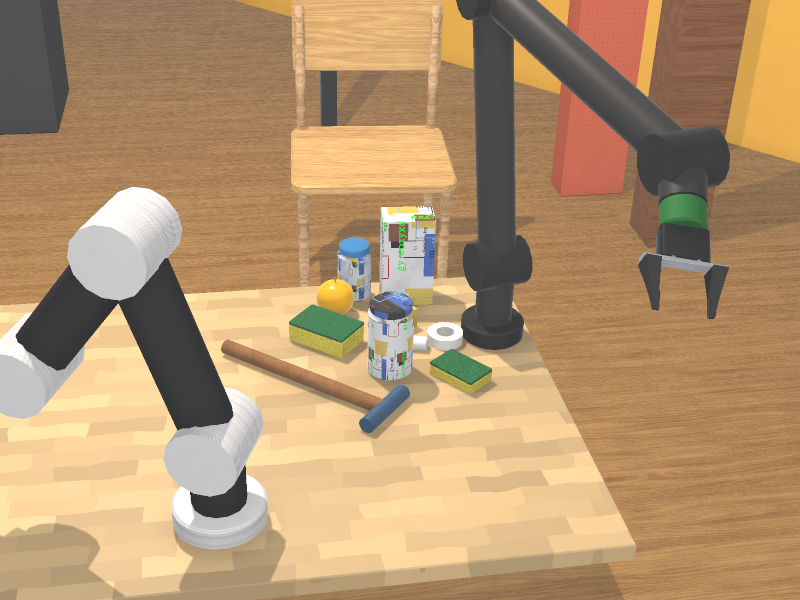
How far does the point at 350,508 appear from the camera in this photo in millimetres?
1557

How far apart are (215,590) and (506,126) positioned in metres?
0.857

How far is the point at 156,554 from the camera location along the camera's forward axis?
146.9cm

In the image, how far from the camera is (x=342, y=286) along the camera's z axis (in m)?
1.978

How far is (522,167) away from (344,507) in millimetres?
2749

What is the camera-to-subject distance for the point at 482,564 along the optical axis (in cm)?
147.8

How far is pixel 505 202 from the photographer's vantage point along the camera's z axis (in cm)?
182.5

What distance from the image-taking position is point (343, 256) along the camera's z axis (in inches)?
79.07

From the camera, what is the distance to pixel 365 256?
6.596 ft

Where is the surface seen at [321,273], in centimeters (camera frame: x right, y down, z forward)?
(-24.3, -8.2, 339.2)

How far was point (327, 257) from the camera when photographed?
11.426 ft

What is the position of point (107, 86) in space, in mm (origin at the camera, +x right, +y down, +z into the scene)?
(-1273, -929, 4772)

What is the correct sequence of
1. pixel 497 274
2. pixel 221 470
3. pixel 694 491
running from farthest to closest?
pixel 694 491
pixel 497 274
pixel 221 470

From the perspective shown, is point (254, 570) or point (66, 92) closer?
point (254, 570)

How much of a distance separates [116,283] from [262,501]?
394 mm

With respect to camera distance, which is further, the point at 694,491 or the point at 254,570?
the point at 694,491

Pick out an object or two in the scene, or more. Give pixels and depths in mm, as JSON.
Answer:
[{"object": "sponge", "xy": [460, 371], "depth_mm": 1817}]

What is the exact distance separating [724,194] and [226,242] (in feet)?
5.902
